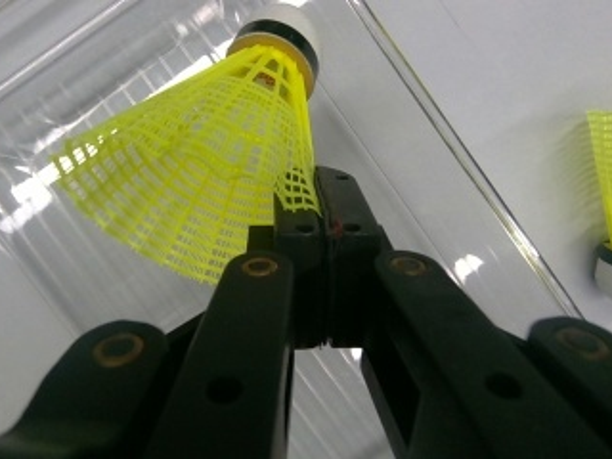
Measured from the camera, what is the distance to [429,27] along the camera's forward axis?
0.185m

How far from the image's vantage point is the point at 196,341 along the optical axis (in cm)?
5.9

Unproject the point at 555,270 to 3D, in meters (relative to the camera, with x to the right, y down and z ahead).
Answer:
(0.114, 0.019, 0.193)

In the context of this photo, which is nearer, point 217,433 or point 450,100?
point 217,433

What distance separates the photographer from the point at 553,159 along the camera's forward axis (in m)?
0.191

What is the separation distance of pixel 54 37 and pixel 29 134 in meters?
0.043

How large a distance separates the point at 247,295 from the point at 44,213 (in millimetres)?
148

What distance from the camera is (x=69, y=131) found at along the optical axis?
17.5 centimetres

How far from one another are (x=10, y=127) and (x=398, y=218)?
0.571 ft

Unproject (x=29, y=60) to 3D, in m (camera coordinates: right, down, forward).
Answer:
(-0.119, -0.073, 0.173)

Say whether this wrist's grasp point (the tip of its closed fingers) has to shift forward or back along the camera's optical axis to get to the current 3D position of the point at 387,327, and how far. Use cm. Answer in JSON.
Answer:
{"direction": "back", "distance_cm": 3.3}

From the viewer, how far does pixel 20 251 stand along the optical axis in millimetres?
175

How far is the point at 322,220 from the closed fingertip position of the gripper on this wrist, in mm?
12

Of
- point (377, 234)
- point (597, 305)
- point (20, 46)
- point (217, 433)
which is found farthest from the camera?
point (597, 305)

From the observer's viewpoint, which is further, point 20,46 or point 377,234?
point 20,46

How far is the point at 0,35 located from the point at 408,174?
18.7 cm

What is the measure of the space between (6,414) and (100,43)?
0.168 meters

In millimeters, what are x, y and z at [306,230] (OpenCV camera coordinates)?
(0, 0, 92)

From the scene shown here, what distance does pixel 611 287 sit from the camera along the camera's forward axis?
18.1cm

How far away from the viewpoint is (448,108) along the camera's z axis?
7.36 inches

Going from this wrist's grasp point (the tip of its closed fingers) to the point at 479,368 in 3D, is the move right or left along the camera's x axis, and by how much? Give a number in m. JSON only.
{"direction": "right", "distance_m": 0.022}

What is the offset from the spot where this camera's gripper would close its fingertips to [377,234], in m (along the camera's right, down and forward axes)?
(0.015, 0.006, -0.018)

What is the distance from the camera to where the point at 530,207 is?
191 millimetres

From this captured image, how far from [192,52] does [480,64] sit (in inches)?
5.02

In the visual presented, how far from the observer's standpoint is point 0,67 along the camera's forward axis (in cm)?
17.2

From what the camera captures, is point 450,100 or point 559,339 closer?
point 559,339

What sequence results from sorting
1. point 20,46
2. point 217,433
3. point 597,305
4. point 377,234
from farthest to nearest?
1. point 597,305
2. point 20,46
3. point 377,234
4. point 217,433
